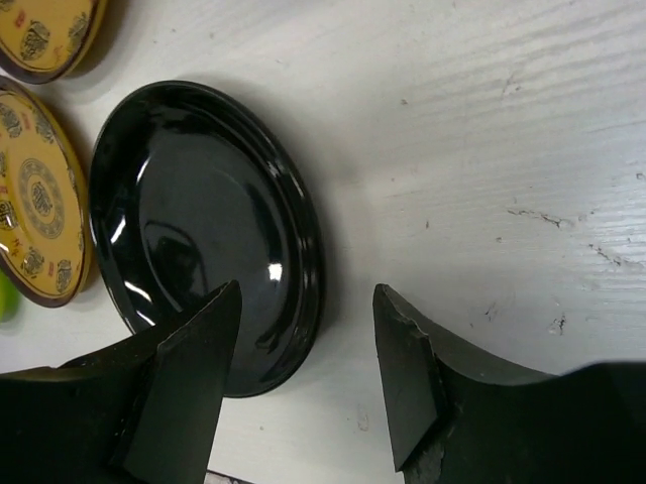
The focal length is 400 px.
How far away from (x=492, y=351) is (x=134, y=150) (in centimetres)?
18.5

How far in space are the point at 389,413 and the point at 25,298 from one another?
1.119ft

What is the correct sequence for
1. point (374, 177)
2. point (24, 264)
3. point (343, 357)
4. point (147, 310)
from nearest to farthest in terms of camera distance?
point (374, 177) < point (343, 357) < point (147, 310) < point (24, 264)

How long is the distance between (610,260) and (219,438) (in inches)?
8.73

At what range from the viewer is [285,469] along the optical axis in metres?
0.214

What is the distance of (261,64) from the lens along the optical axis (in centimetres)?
15.6

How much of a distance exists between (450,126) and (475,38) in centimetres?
2.6

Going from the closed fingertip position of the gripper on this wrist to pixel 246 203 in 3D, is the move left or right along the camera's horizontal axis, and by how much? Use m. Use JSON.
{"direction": "left", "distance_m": 0.028}

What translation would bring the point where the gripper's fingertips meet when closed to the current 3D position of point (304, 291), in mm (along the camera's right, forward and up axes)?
(-1, 7, -1)

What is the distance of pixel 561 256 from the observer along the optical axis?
12.1 centimetres

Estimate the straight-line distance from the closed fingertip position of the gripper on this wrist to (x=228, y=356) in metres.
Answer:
0.037

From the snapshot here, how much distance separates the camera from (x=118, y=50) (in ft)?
0.641

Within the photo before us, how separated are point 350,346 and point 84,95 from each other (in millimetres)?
199

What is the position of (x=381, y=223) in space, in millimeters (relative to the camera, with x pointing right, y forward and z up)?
(22, 149, 9)

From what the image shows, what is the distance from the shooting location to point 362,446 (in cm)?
18.2

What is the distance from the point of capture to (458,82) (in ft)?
0.405

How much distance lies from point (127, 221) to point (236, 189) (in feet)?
0.260

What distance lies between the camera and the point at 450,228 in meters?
0.136

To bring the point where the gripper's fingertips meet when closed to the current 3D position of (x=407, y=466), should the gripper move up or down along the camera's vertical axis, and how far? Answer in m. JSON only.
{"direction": "down", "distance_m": 0.035}

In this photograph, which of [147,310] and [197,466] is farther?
[147,310]

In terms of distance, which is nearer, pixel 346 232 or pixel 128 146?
pixel 346 232

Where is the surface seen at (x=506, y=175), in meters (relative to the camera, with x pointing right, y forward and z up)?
(0.057, 0.124, 0.023)

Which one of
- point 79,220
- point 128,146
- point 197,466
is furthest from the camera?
point 79,220

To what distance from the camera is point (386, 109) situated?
5.39 inches

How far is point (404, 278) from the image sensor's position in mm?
150

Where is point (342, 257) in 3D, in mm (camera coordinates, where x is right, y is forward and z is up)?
(8, 162, -4)
